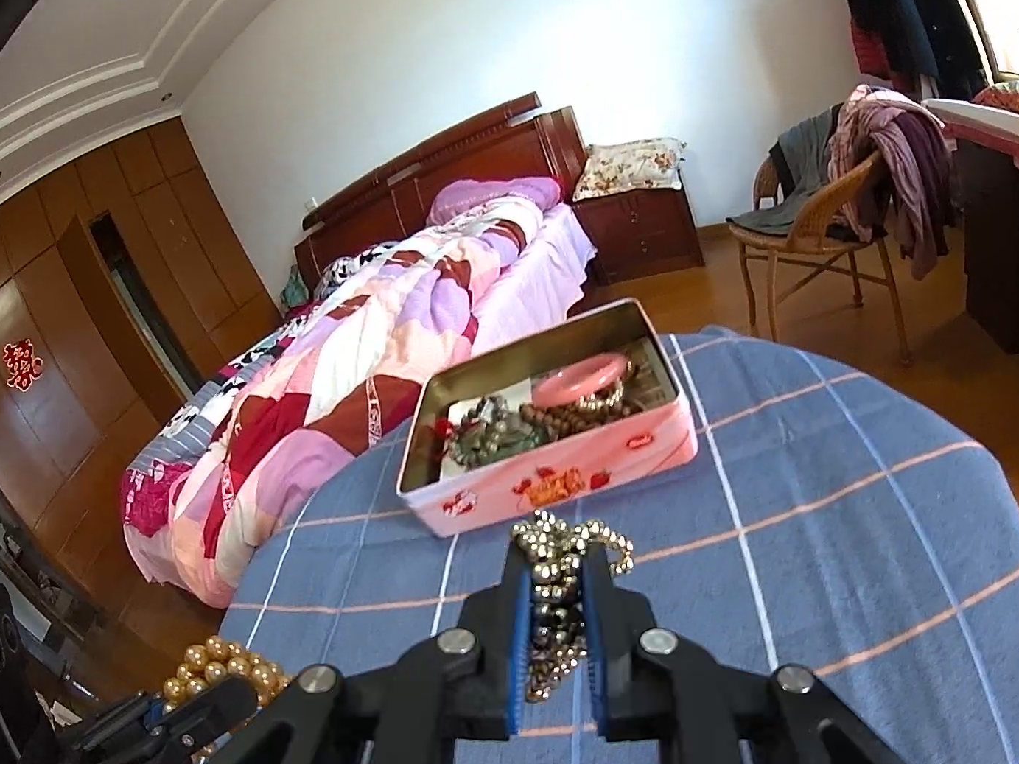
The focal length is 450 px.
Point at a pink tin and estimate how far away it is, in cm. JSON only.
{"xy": [659, 439], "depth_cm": 26.3}
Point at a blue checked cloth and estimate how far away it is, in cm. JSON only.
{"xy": [835, 532], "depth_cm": 19.3}
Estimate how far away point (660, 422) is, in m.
0.256
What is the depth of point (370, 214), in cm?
232.2
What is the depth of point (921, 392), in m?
0.912
